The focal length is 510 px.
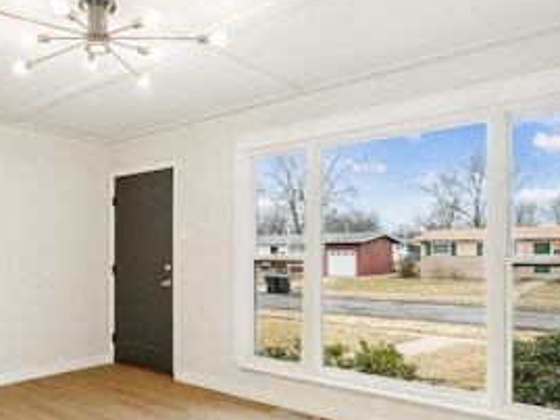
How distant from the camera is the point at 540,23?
11.1 feet

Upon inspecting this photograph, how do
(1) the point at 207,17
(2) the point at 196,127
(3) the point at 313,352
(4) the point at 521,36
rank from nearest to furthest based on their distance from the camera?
(1) the point at 207,17, (4) the point at 521,36, (3) the point at 313,352, (2) the point at 196,127

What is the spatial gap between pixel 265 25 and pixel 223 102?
1539 mm

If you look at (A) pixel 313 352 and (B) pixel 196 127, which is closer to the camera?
(A) pixel 313 352

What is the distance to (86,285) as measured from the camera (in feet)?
17.9

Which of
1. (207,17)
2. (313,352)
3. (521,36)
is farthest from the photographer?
(313,352)

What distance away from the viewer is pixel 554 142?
3.56 metres

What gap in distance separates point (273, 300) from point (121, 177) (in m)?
2.42

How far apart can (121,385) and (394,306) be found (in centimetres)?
267

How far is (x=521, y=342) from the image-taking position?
3527mm

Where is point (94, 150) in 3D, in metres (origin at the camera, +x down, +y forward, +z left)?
(-0.69, 5.72, 2.21)

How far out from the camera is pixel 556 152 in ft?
11.6

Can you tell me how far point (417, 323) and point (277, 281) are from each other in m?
1.22

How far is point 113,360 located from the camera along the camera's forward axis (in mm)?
5639

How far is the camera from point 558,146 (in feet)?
11.6

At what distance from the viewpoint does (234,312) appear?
468cm

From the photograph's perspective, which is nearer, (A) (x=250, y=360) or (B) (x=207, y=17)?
(B) (x=207, y=17)

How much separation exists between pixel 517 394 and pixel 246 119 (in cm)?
300

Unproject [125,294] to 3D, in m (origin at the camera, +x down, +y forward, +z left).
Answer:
(0.98, 5.61, 1.83)

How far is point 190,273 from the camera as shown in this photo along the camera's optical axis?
5039 mm

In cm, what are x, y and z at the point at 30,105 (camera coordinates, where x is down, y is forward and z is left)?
(-94, 430, 227)

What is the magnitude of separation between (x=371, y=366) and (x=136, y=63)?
2.93m

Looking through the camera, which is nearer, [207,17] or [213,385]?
[207,17]
